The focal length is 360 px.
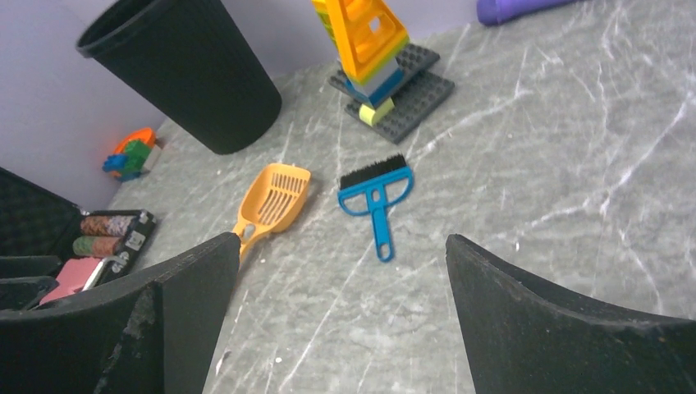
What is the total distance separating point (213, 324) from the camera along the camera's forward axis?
124 mm

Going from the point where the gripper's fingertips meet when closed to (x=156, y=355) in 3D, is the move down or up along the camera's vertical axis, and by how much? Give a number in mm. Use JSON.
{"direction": "down", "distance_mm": 21}

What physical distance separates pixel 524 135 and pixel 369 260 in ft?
0.800

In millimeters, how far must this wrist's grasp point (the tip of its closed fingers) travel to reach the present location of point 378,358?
260

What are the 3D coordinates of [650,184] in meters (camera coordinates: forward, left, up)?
(0.345, -0.290, 0.011)

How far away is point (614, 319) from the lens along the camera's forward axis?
0.062 m

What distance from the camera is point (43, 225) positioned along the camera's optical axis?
694 millimetres

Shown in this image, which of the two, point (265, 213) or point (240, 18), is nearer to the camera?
point (265, 213)

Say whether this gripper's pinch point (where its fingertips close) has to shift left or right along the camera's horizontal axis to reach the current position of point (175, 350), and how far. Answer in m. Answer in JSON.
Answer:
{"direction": "left", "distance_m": 0.044}

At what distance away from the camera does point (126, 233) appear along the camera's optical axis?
62.0 centimetres

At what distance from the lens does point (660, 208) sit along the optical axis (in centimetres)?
32.9

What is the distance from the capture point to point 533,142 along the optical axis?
1.400 feet

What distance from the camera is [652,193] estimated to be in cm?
34.0

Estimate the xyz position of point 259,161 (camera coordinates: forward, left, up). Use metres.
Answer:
(0.644, 0.171, 0.061)

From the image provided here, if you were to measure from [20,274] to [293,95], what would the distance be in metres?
0.505

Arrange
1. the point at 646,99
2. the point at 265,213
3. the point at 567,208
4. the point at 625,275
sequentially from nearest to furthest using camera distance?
the point at 625,275, the point at 567,208, the point at 646,99, the point at 265,213

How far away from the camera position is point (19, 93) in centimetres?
70.6

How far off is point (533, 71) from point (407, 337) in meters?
0.392

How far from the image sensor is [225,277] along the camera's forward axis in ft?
0.438

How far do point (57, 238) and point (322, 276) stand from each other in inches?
24.29

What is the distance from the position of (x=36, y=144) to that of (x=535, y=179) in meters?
0.924

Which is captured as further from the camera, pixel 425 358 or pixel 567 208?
pixel 567 208

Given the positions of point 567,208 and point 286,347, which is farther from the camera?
point 286,347

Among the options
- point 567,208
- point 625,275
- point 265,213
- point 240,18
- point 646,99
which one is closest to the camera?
point 625,275

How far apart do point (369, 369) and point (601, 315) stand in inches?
13.02

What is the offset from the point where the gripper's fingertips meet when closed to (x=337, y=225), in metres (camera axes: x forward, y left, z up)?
(0.334, 0.017, -0.022)

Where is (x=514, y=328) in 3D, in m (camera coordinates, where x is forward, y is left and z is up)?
(0.086, -0.039, -0.032)
